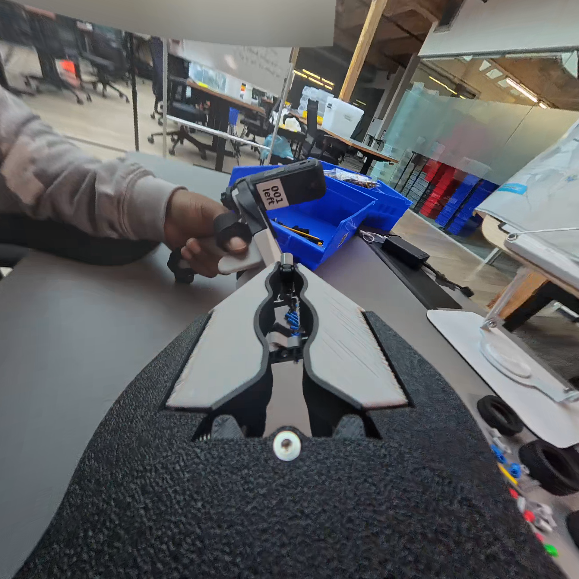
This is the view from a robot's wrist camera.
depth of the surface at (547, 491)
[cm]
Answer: 23.5 centimetres
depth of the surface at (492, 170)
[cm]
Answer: 358.8 centimetres
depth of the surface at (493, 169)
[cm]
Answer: 357.5 centimetres
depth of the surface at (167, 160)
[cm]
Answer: 64.5 centimetres
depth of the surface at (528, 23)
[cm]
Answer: 325.3 centimetres
